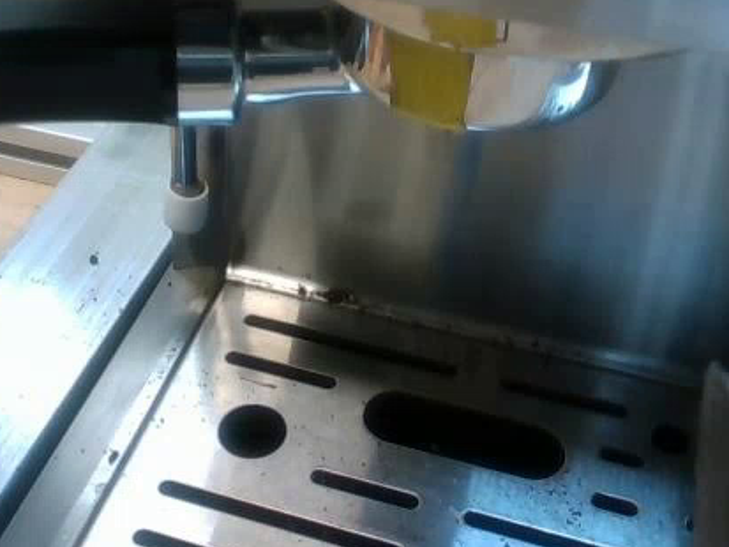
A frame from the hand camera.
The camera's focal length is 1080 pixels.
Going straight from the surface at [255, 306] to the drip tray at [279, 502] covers 0.07 m.
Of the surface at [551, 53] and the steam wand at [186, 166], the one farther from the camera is the steam wand at [186, 166].
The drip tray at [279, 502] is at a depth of 0.28 m.
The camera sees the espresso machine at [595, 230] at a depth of 0.30 m.
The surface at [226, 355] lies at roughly 0.32 m from the camera.
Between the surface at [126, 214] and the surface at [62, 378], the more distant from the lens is the surface at [126, 214].
